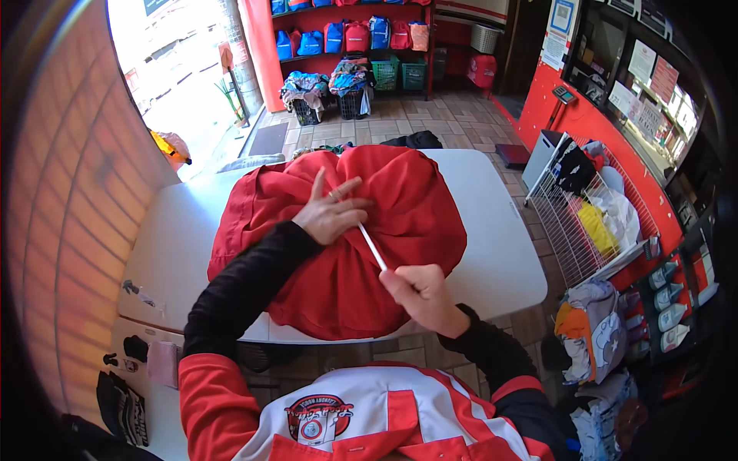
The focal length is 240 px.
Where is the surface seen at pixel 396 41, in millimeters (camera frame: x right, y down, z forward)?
(304, -2165, 2092)

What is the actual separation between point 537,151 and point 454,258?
1943mm

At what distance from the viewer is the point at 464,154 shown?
941mm

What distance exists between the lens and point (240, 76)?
2.697 m

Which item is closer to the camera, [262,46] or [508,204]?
[508,204]

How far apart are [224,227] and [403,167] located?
0.343 meters

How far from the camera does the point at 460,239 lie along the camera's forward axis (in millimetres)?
394

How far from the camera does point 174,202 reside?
1013 mm

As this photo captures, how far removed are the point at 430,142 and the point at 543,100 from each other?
5.781 ft

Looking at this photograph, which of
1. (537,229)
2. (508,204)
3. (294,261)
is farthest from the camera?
(537,229)

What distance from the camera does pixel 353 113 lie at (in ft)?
8.045

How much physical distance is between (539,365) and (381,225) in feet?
5.090

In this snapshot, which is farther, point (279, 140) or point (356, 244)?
point (279, 140)

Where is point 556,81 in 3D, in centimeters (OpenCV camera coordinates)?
(182.7, -144.0, 141.6)

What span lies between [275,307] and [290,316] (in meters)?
0.031

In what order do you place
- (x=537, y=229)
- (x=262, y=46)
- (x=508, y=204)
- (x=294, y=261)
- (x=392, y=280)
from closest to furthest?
1. (x=392, y=280)
2. (x=294, y=261)
3. (x=508, y=204)
4. (x=537, y=229)
5. (x=262, y=46)

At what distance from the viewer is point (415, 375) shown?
0.781ft

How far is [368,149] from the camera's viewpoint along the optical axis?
1.301 feet

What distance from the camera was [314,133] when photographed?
238.5cm

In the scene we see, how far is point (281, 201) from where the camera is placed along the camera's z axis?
395 millimetres

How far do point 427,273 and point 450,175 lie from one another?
2.277ft

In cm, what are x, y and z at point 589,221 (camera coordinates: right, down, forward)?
(142.7, -4.5, 103.3)

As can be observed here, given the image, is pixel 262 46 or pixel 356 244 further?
pixel 262 46
